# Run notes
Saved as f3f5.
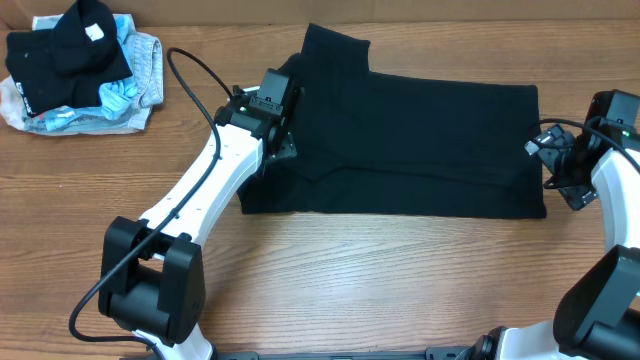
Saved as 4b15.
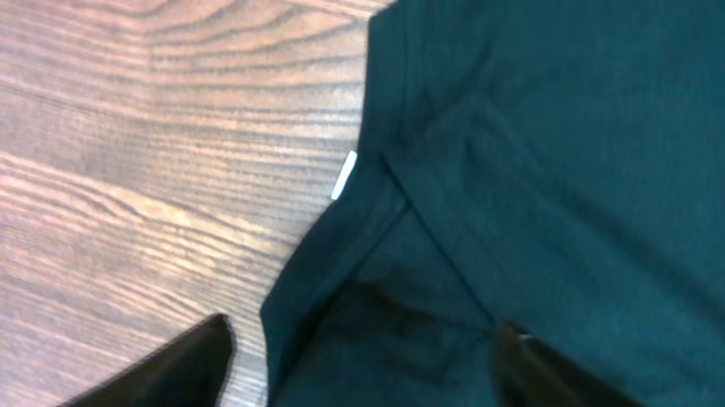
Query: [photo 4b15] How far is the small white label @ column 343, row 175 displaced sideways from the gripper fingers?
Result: left 0.4 inches
